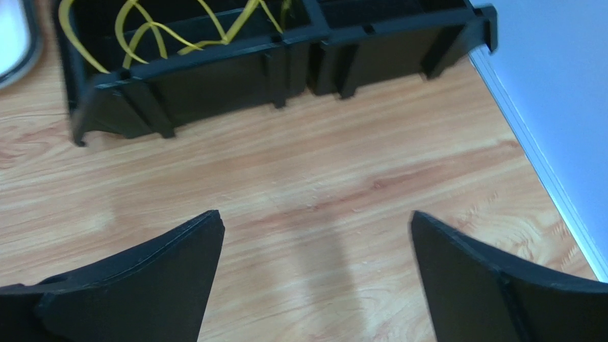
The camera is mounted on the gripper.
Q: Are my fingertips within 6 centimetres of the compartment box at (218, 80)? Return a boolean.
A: False
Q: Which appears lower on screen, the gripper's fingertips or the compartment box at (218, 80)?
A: The gripper's fingertips
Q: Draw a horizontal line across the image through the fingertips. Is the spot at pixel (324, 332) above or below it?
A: Below
